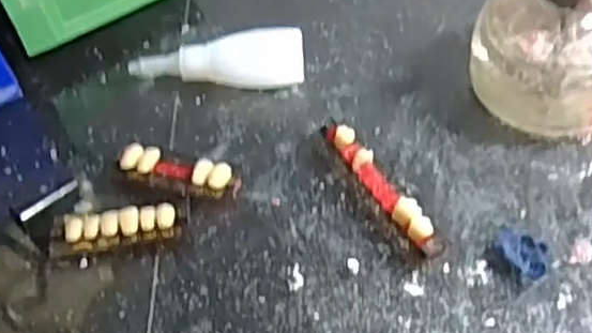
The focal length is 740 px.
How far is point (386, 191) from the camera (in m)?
0.324
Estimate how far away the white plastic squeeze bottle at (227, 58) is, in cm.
38.3
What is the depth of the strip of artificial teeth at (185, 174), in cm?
34.3
